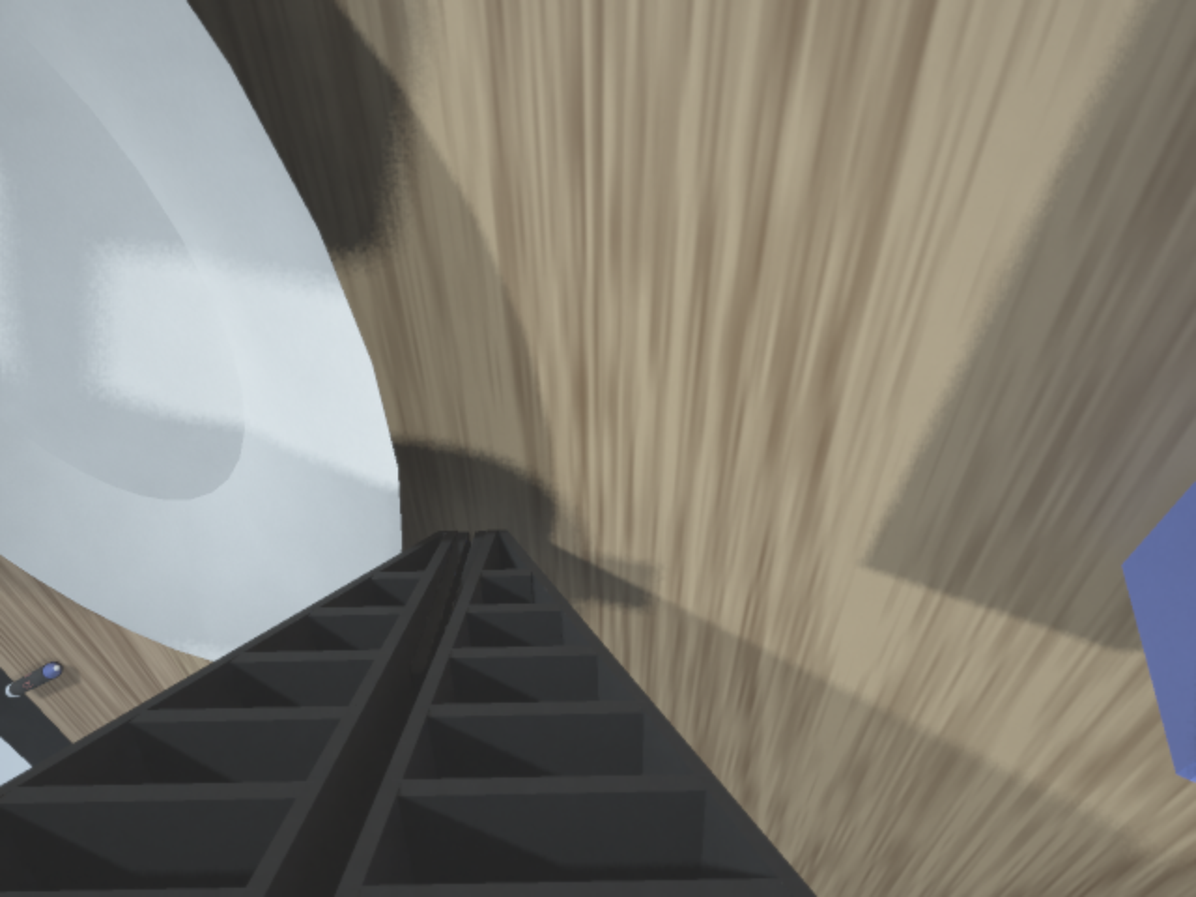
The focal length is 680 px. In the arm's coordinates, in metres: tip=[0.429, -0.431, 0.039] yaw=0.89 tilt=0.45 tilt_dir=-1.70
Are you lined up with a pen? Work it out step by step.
Pen: at (34, 679)
Going straight down, the gripper lands at: (498, 522)
Error right in the picture ≈ -0.258 m
Error up in the picture ≈ -0.178 m
Picture right, in the arm's axes = (cos(yaw), sin(yaw)) = (cos(0.89), sin(0.89)) = (0.629, 0.777)
Picture up, in the arm's axes = (-sin(yaw), cos(yaw)) = (-0.777, 0.629)
Move = error right × picture right + error up × picture up = -0.258 × (0.629, 0.777) + (-0.178) × (-0.777, 0.629) = (-0.024, -0.312) m
New position = tip + move = (0.429, -0.431) + (-0.024, -0.312) = (0.405, -0.743) m
Distance to move = √((-0.024)² + (-0.312)²) = 0.313 m
Lined up (within 0.02 m)? 0.313 ≥ 0.02, so no
